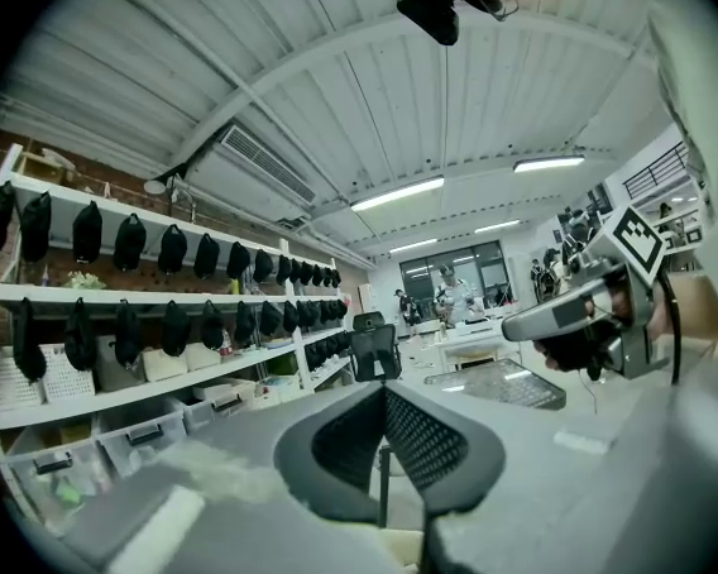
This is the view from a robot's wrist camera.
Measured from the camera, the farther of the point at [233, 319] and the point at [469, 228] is the point at [469, 228].
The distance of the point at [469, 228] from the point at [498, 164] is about 5.8 feet.
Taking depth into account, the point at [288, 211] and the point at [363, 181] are 3.3 feet apart.
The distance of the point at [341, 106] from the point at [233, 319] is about 6.9 feet.
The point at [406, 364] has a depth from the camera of 10.4 feet.
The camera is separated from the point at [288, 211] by 7.0 feet.
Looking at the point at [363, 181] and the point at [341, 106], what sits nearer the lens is the point at [341, 106].
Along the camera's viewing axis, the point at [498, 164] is 5.7 feet out.
